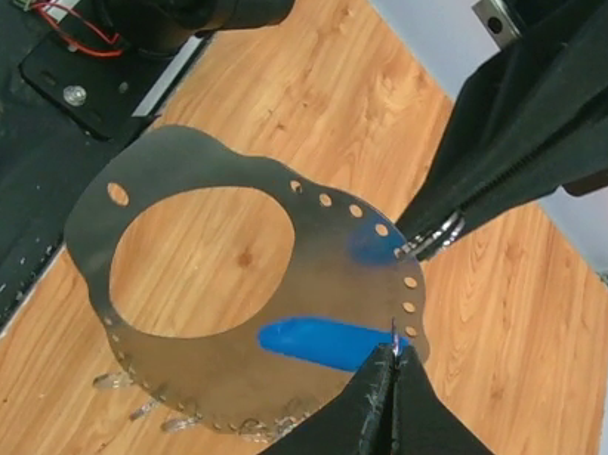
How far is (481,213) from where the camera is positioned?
0.177 m

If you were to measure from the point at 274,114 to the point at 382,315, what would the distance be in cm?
44.0

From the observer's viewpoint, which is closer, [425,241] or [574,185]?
[425,241]

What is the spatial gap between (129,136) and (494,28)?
0.330m

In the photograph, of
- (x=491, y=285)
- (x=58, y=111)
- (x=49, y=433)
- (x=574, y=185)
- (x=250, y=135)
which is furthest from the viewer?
(x=491, y=285)

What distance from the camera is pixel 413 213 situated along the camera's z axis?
181mm

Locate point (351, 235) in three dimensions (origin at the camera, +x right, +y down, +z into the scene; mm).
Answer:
(13, 2, 173)

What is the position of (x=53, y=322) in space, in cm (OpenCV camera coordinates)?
(-15.3, 6.1, 42.9)

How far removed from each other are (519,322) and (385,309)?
2.102 ft

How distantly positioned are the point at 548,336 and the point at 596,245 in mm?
242

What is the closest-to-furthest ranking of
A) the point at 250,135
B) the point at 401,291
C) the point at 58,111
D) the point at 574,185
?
the point at 401,291 < the point at 574,185 < the point at 58,111 < the point at 250,135

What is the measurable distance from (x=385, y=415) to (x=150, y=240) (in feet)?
1.322

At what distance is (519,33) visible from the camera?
20.8cm

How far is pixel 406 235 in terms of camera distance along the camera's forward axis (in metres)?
0.176

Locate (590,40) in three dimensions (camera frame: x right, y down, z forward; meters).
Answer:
(0.074, -0.049, 0.157)

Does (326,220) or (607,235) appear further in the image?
(607,235)

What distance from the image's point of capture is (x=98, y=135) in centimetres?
47.5

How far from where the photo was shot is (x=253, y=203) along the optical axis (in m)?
0.549

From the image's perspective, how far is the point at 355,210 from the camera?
17.5 centimetres

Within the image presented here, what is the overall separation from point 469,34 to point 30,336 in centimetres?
58.5

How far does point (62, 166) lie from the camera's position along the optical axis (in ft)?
1.503

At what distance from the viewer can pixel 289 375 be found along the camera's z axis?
170 millimetres

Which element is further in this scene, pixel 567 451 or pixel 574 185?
pixel 567 451
